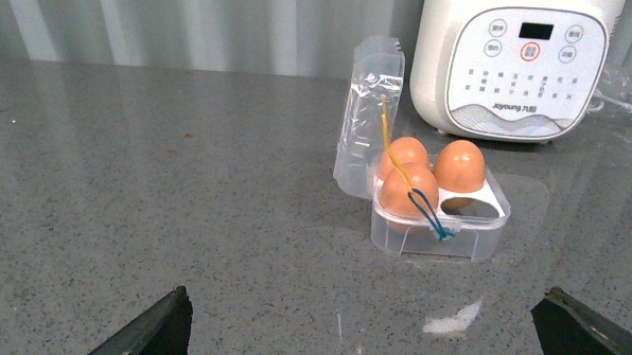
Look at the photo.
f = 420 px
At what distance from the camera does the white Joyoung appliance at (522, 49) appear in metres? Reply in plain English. 0.422 meters.
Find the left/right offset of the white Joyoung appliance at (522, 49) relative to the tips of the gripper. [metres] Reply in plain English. For the white Joyoung appliance at (522, 49): 0.190 meters to the right.
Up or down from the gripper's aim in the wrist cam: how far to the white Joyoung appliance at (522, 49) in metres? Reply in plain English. I'd say 0.002 meters up.
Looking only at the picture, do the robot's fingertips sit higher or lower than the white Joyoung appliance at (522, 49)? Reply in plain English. The robot's fingertips are lower in the picture.
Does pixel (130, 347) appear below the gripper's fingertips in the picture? Yes.
